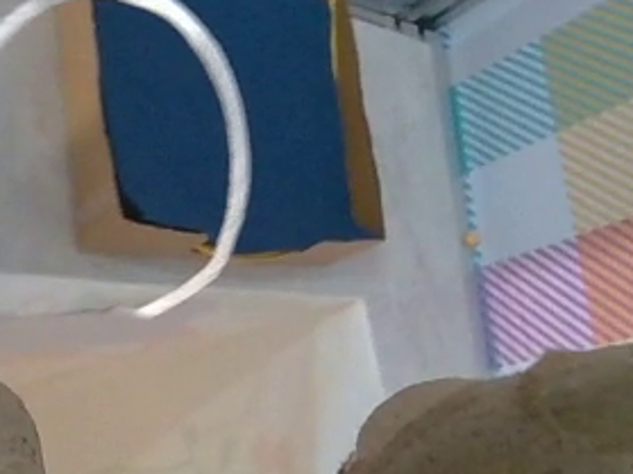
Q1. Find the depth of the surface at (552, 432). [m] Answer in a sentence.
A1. The estimated depth of the surface at (552, 432) from the camera is 0.075 m.

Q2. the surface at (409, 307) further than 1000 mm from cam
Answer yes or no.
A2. no

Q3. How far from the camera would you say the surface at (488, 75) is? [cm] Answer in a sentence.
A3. The depth of the surface at (488, 75) is 81.2 cm.

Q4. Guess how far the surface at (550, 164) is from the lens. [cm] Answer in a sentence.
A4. Along the camera's viewing axis, the surface at (550, 164) is 75.2 cm out.

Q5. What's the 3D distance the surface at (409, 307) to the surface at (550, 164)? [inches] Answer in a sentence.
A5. The distance separating the surface at (409, 307) and the surface at (550, 164) is roughly 6.6 in.

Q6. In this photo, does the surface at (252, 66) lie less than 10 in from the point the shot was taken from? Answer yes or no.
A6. no

